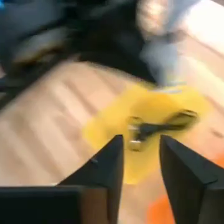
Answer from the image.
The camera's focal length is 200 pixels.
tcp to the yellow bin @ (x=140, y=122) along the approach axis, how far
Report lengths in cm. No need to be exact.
Approximately 27 centimetres.
